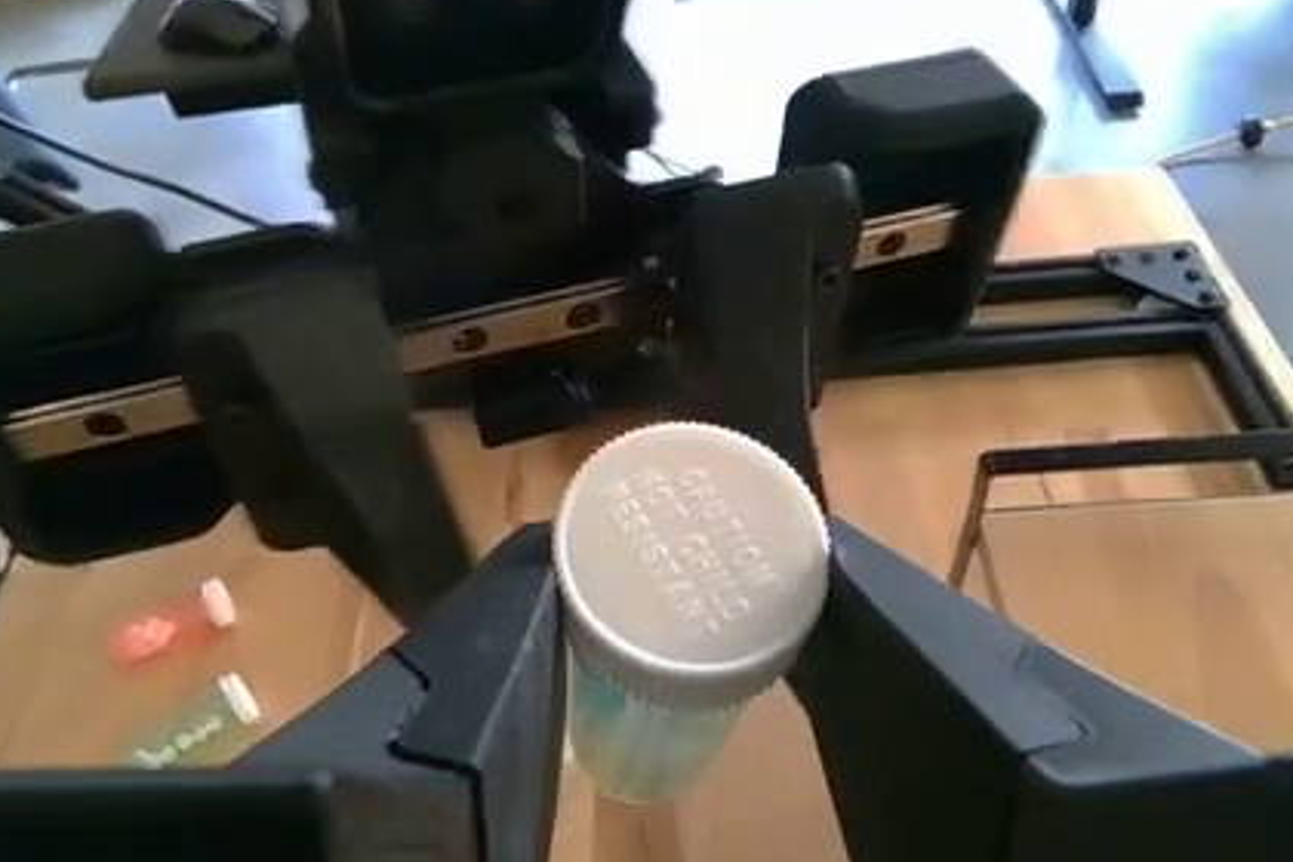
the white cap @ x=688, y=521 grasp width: 25mm
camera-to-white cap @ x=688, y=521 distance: 95mm
